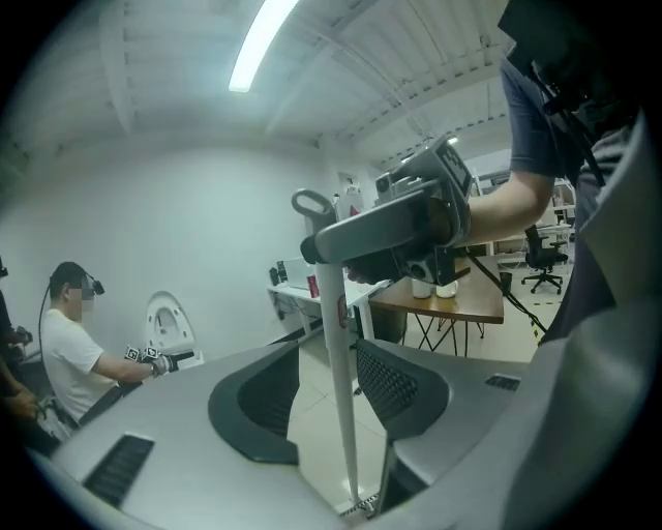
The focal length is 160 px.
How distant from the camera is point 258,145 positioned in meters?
1.651

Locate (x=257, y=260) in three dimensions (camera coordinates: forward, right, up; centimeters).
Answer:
(159.7, -74.1, -0.3)

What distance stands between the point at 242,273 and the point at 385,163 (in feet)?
13.834

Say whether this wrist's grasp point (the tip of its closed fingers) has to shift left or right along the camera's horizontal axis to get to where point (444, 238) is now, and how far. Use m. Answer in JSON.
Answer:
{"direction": "right", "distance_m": 0.096}

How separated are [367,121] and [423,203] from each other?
3035mm

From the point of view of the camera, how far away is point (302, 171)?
2058mm

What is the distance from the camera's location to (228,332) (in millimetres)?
1346

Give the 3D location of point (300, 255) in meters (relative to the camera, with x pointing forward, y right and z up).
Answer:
(1.940, -0.322, 0.061)

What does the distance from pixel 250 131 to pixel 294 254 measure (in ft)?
5.719

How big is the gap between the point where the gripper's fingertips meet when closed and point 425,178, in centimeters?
15.4

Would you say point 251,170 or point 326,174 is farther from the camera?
point 326,174

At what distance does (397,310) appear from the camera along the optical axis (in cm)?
66.9

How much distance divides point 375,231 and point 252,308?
5.685 ft

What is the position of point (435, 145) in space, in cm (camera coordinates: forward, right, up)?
(10.5, 10.0, 10.4)

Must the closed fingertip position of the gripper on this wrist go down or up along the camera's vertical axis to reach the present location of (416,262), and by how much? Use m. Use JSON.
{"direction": "up", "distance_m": 0.051}

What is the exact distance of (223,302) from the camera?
1.355 metres

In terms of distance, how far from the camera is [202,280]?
4.082ft

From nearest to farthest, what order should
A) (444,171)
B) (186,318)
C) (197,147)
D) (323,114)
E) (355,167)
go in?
(444,171) < (186,318) < (197,147) < (323,114) < (355,167)

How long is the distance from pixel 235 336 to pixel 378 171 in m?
4.310

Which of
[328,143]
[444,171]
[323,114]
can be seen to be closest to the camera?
[444,171]

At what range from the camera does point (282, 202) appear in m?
1.833

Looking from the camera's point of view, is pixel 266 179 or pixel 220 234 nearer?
pixel 220 234

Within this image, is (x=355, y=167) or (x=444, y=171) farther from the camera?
(x=355, y=167)

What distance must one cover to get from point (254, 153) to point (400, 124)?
8.305 feet

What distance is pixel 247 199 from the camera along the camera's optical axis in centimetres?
156.2

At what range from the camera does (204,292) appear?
124.5 cm

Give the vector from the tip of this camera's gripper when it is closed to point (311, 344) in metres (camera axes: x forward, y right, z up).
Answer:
(1.601, -0.176, -0.944)
